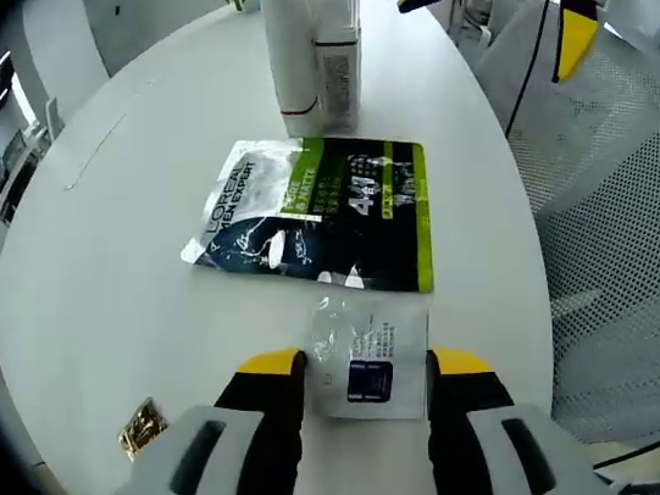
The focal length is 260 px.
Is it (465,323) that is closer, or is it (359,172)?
(465,323)

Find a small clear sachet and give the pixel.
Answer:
[367, 357]

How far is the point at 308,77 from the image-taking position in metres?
0.150

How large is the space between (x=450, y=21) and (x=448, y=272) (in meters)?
2.434

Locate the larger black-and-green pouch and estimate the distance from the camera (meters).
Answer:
(317, 213), 0.165 meters

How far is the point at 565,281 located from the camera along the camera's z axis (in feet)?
0.532

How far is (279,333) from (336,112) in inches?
6.41

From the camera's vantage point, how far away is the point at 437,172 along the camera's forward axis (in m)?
0.177

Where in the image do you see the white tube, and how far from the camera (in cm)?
(284, 28), 11.2 cm

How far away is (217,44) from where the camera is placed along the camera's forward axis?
0.406m

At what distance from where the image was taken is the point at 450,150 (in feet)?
0.614

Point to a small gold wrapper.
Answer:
(143, 426)

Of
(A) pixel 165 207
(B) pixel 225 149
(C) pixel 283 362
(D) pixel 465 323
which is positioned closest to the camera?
(C) pixel 283 362

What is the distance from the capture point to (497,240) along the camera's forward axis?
0.148 meters

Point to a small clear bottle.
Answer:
(337, 59)

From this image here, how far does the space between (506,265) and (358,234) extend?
101 mm

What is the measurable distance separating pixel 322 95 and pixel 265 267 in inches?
5.07

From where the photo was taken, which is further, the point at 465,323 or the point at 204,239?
the point at 204,239

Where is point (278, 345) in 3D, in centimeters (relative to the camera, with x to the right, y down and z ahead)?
(-2.9, 5.4, 13.4)

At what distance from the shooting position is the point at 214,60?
0.346m

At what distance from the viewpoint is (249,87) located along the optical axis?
0.265 metres

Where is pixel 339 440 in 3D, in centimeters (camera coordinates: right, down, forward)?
(0.2, 10.2, 10.8)
